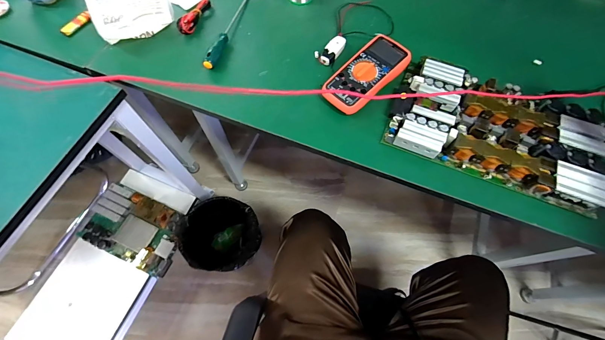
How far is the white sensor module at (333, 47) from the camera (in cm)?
57.5
